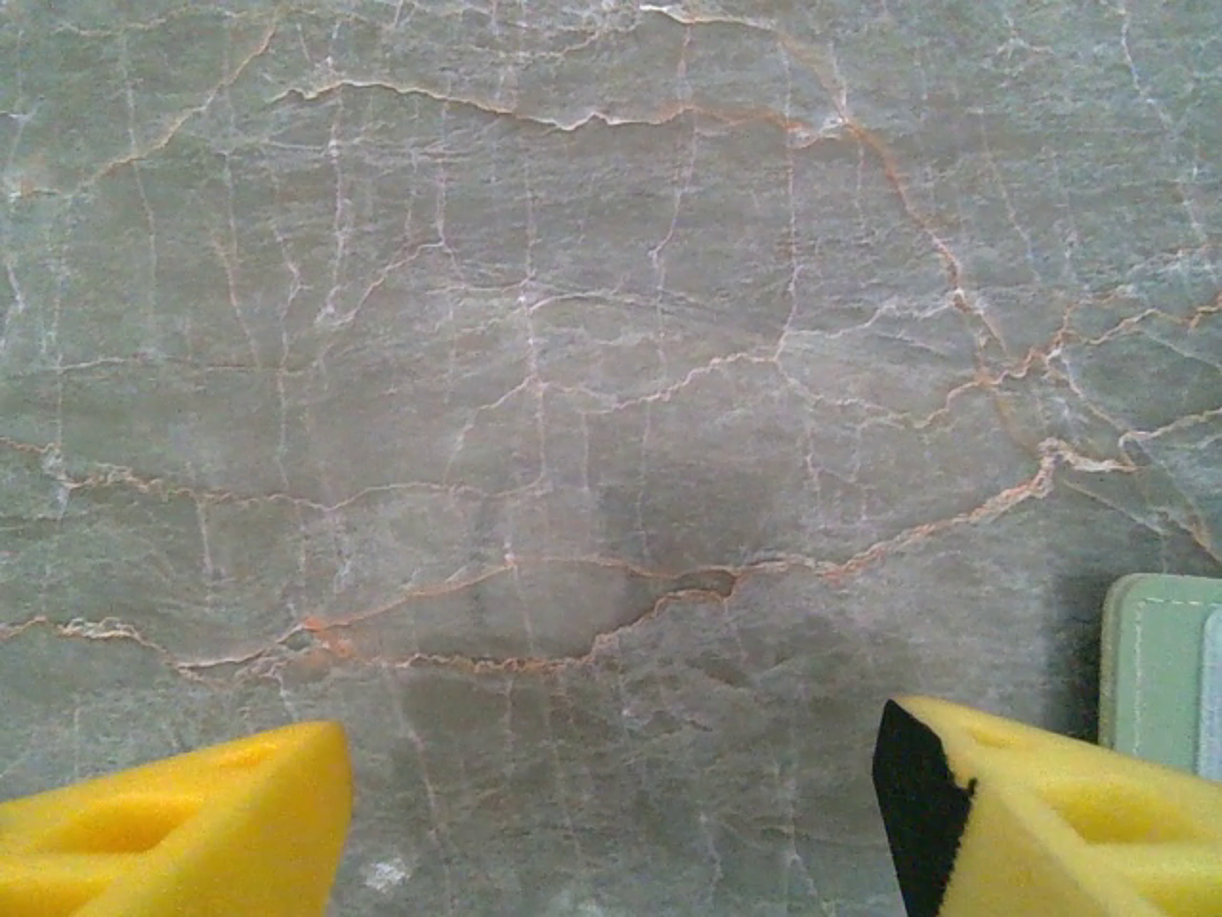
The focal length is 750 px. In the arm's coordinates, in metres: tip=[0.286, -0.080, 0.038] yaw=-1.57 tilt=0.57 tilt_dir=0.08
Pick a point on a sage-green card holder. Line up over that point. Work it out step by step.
Sage-green card holder: at (1159, 673)
Going straight down, the gripper lands at: (622, 693)
Gap right in the picture: about 0.083 m
Gap up in the picture: about 0.003 m
Picture right, in the arm's axes = (cos(yaw), sin(yaw)) = (cos(-1.57), sin(-1.57)) = (0.001, -1.000)
Picture up, in the arm's axes = (-sin(yaw), cos(yaw)) = (1.000, 0.001)
Move = gap right * picture right + gap up * picture up = 0.083 * (0.001, -1.000) + 0.003 * (1.000, 0.001) = (0.003, -0.083) m
New position = tip + move = (0.286, -0.080) + (0.003, -0.083) = (0.289, -0.163) m
Distance to move = sqrt(0.003^2 + (-0.083)^2) = 0.083 m
Already lined up (within 0.02 m)? 0.083 >= 0.02, so no
